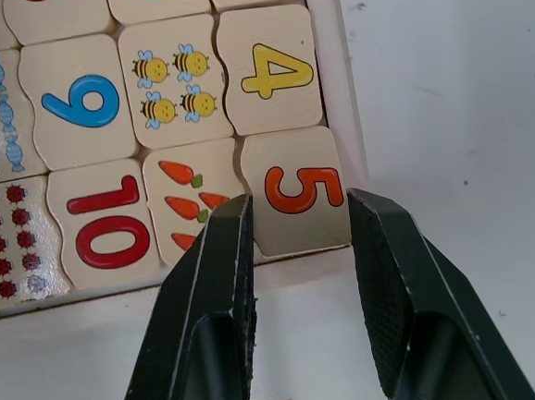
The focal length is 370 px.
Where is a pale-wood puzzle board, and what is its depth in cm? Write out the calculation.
Position in the image: (182, 85)
Edge pixels: (21, 127), (319, 76)
Apparent size = sqrt((319 - 21)^2 + (127 - 76)^2) = 302 px
Actual size: about 8.7 cm
Depth = focal length * actual size / apparent size = 370 * 8.7 / 302 = 10.7 cm
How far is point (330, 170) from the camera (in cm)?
10.4
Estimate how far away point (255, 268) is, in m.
0.11
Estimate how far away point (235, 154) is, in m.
0.11
